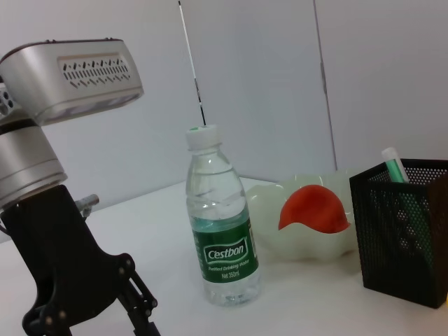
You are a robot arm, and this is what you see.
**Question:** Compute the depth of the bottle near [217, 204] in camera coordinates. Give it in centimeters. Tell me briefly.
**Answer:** The camera is 39.6cm from the bottle near [217, 204].

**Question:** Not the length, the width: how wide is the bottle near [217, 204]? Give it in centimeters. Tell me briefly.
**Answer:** Approximately 5.6cm.

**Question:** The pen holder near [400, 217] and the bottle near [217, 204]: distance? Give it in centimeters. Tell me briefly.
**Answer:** Around 15.9cm, point to point.

